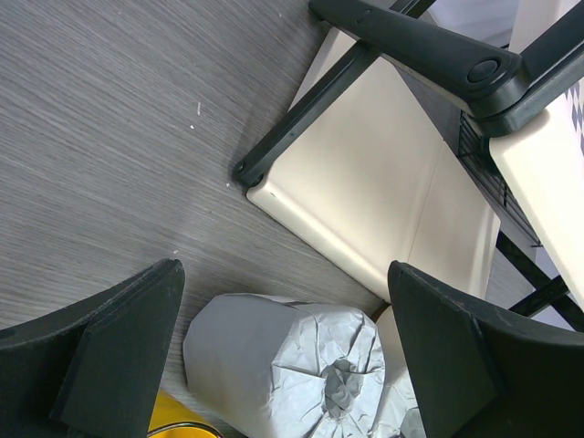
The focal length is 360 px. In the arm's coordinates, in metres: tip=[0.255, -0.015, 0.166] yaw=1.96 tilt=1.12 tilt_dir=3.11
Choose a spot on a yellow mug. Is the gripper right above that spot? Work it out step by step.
Yellow mug: at (173, 420)
Where the gripper would land: (154, 258)
Offset right in the image ≈ -0.014 m, ignoring height (the point only appears right of the landing spot because of the viewpoint)
Offset up in the image ≈ -0.085 m
Image right, in the arm's axes = (cos(yaw), sin(yaw)) = (cos(1.96), sin(1.96)) = (-0.379, 0.925)
Image up, in the arm's axes = (-sin(yaw), cos(yaw)) = (-0.925, -0.379)
Move = offset right · image right + offset up · image up = -0.014 · (-0.379, 0.925) + (-0.085) · (-0.925, -0.379) = (0.084, 0.019) m
New position = tip + move = (0.255, -0.015) + (0.084, 0.019) = (0.339, 0.004) m
Distance to move = √(0.084² + 0.019²) = 0.086 m
Lined up (within 0.02 m)? 0.086 ≥ 0.02, so no
